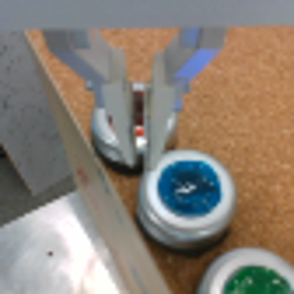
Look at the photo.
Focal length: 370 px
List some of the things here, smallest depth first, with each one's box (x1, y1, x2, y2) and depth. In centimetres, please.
1. silver jar: [196, 248, 294, 294], 22.1 cm
2. silver jar: [136, 150, 234, 248], 23.8 cm
3. silver jar: [91, 84, 178, 164], 27.7 cm

